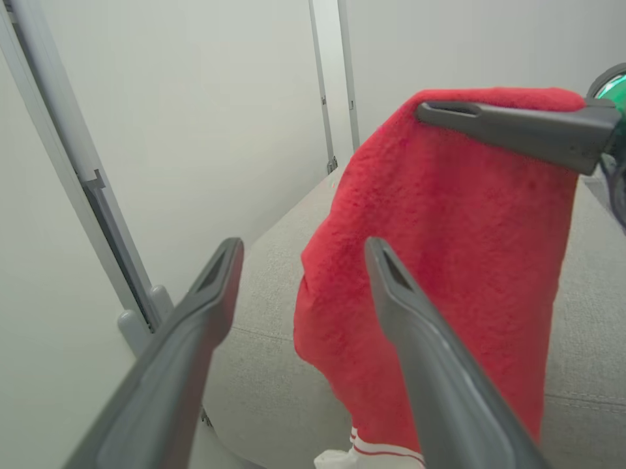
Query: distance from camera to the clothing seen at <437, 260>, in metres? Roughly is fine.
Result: That's 0.18 metres.
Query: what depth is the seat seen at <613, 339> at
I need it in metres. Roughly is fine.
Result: Estimated at 0.26 metres.
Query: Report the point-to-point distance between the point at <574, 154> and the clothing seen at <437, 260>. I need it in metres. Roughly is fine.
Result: ~0.08 metres
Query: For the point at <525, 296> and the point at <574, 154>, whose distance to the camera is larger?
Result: That's the point at <525, 296>.
